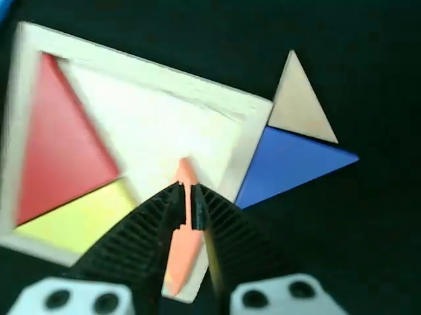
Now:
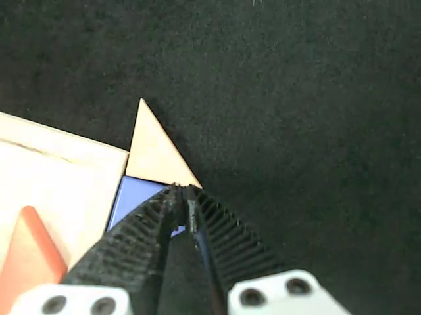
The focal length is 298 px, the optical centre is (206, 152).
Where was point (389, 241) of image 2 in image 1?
out of view
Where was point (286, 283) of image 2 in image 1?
on the gripper
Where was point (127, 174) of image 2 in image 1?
[270, 124]
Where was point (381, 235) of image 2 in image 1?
out of view
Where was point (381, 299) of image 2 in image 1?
out of view
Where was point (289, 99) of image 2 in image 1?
out of view
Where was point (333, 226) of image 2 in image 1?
out of view
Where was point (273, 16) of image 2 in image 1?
out of view
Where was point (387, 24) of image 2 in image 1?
out of view
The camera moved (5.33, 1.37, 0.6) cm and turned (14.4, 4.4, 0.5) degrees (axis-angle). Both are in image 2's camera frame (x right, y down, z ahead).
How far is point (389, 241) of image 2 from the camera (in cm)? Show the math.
In image 1: out of view, so can't triangulate
Depth by eye ≈ 14.5 cm
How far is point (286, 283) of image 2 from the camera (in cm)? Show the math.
In image 1: it moves with the camera, so can't triangulate
Depth by eye ≈ 7.8 cm
